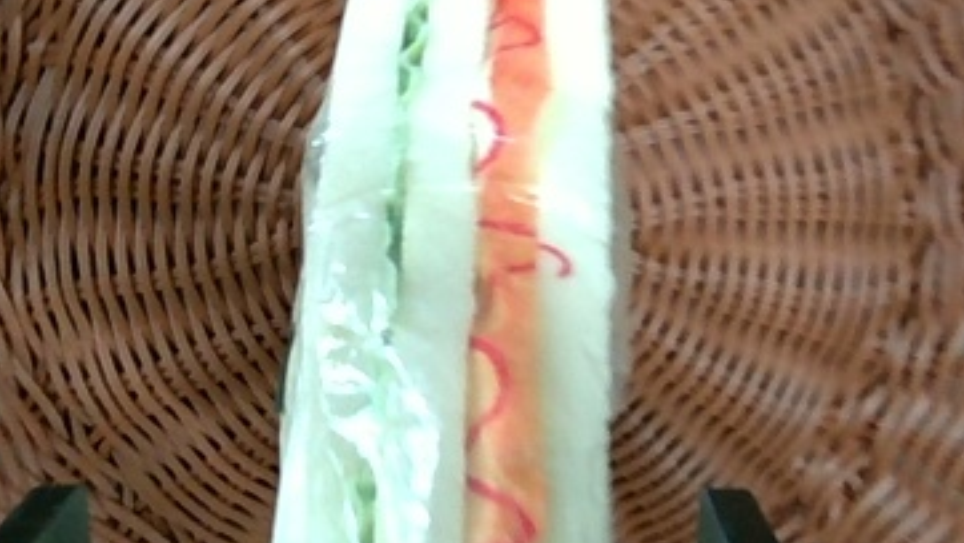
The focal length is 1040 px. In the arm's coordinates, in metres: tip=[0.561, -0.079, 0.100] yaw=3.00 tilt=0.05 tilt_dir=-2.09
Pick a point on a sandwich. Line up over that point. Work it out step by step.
Sandwich: at (467, 320)
Spot straight below the gripper: (402, 504)
Error right in the image ≈ 0.011 m
Error up in the image ≈ 0.031 m
Image right, in the arm's axes = (cos(yaw), sin(yaw)) = (cos(3.00), sin(3.00)) = (-0.990, 0.141)
Image up, in the arm's axes = (-sin(yaw), cos(yaw)) = (-0.141, -0.990)
Move = error right * image right + error up * image up = 0.011 * (-0.990, 0.141) + 0.031 * (-0.141, -0.990) = (-0.015, -0.029) m
Goal = tip + move = (0.561, -0.079) + (-0.015, -0.029) = (0.546, -0.108) m
Length of the move = sqrt((-0.015)^2 + (-0.029)^2) = 0.033 m
Lined up to begin with (within 0.02 m)? 0.033 >= 0.02, so no
